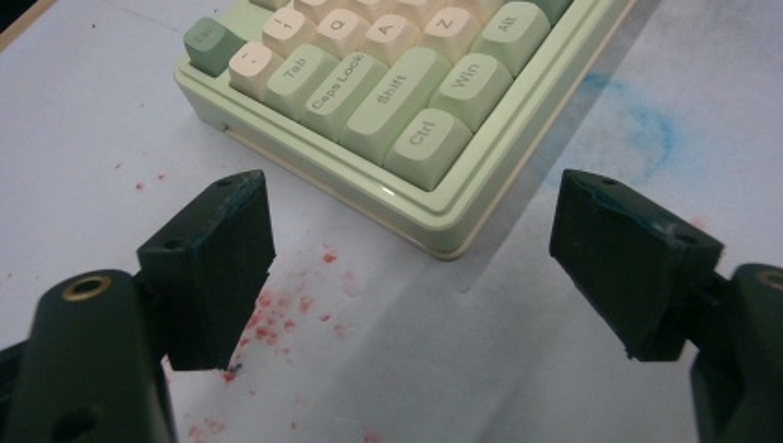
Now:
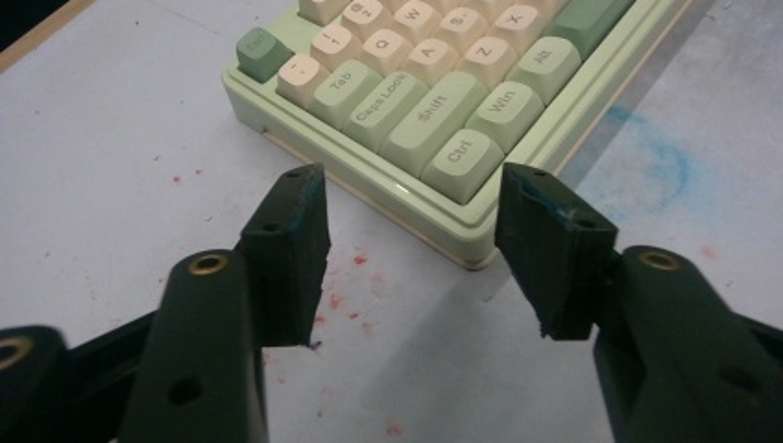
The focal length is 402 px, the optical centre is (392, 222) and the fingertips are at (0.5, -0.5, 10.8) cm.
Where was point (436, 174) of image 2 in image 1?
[398, 160]
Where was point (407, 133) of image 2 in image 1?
[365, 118]
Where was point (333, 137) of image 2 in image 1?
[291, 129]
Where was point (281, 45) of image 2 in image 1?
[232, 34]
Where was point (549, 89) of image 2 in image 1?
[516, 59]
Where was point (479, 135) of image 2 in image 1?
[442, 114]
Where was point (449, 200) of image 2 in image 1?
[415, 187]
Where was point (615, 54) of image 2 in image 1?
[587, 15]
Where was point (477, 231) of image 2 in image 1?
[446, 219]
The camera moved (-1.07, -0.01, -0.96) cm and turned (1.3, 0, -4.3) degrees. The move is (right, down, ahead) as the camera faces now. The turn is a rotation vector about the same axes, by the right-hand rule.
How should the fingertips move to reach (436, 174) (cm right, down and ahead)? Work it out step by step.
Same point in image 1: (398, 160)
Lens distortion: small
Without the rotation = (398, 160) rotated by (-1.3, 0, 4.3) degrees = (402, 170)
Shift in x = 402 - 436 = -34 px
Pixels from centre = 402 - 392 = 10 px
Depth = (focal length * move right - pixels from centre * move ahead) / shift = (402 * (-1.07) - 10 * (-0.96)) / (-34) = (-430.14 - (-9.6)) / (-34) = -420.54 / (-34) = 12.4 cm
Right of the camera = (x - centre x) * depth / focal length = (436 - 392) * 12.4 / 402 = 1.4 cm
Down from the camera = (y - centre y) * depth / focal length = (174 - 222) * 12.4 / 402 = -1.5 cm
From the fingertips = (right, down, depth) - fingertips = (1.4, -1.5, 12.4) - (0.5, -0.5, 10.8) = (0.9, -1.0, 1.6) cm
If I closed now, would that point be between the fingertips? no
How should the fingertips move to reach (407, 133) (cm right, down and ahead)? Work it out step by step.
Same point in image 1: (365, 118)
Lens distortion: small
Without the rotation = (365, 118) rotated by (-1.3, 0, 4.3) degrees = (373, 126)
Shift in x = 373 - 407 = -34 px
Pixels from centre = 373 - 392 = -19 px
Depth = (focal length * move right - pixels from centre * move ahead) / shift = (402 * (-1.07) - (-19) * (-0.96)) / (-34) = (-430.14 - 18.24) / (-34) = -448.38 / (-34) = 13.2 cm
Right of the camera = (x - centre x) * depth / focal length = (407 - 392) * 13.2 / 402 = 0.5 cm
Down from the camera = (y - centre y) * depth / focal length = (133 - 222) * 13.2 / 402 = -2.9 cm
From the fingertips = (right, down, depth) - fingertips = (0.5, -2.9, 13.2) - (0.5, -0.5, 10.8) = (0.0, -2.4, 2.4) cm
If I closed now, would that point be between the fingertips? no
